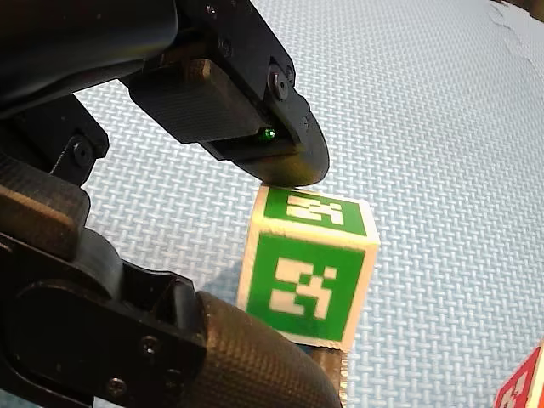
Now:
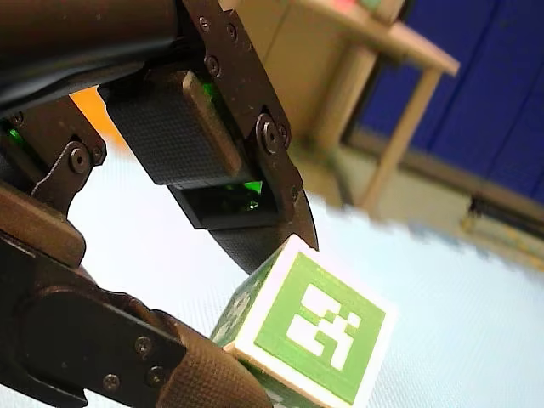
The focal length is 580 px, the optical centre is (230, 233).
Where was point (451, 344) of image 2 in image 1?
out of view
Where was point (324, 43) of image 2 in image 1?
out of view
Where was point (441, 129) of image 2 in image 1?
out of view
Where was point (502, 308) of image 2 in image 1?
out of view
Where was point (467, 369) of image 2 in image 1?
out of view
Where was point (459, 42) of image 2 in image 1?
out of view
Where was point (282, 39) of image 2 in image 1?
out of view
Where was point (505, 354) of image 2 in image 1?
out of view
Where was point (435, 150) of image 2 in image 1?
out of view
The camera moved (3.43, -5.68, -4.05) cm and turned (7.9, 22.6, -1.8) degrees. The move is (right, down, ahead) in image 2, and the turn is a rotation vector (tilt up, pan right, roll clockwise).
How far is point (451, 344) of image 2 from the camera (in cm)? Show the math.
Match in image 1: out of view, so can't triangulate
Depth ~ 46.7 cm
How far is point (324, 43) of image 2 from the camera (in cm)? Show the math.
Match in image 1: out of view, so can't triangulate
Depth ~ 197.7 cm
